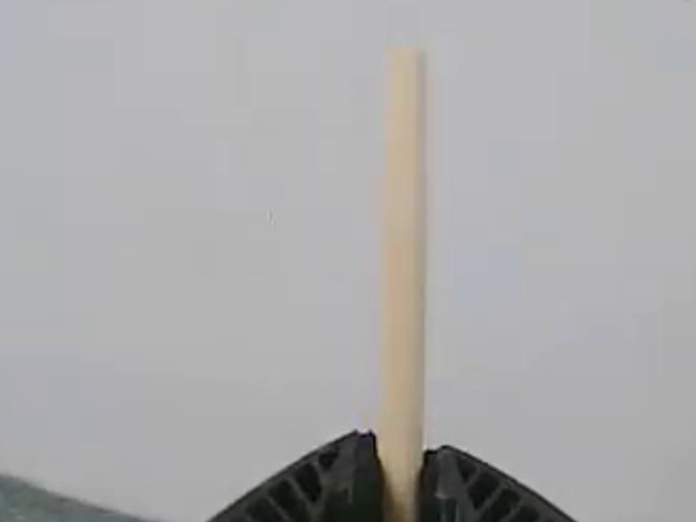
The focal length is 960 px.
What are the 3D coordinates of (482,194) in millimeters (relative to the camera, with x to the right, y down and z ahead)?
(51, -25, 359)

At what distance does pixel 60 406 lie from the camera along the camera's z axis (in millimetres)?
470

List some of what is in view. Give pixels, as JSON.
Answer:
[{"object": "chopstick", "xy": [402, 236]}]

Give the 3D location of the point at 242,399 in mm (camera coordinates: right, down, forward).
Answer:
(-47, 62, 437)

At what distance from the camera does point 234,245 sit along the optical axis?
1.322 feet

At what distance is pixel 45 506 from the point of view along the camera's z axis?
0.472m

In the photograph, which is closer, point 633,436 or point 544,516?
point 544,516

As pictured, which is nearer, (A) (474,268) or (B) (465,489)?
(B) (465,489)

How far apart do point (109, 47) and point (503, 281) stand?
17.6cm

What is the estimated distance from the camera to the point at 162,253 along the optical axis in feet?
1.363

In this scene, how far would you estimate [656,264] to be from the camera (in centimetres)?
34.8

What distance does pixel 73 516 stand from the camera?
0.466m

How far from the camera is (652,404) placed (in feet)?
1.221

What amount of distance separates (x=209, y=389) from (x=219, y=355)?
0.020m

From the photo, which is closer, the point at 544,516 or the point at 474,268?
the point at 544,516

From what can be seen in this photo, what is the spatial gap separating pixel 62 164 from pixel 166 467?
0.152 m

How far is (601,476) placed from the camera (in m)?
0.393

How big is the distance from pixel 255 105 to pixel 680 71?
157 millimetres
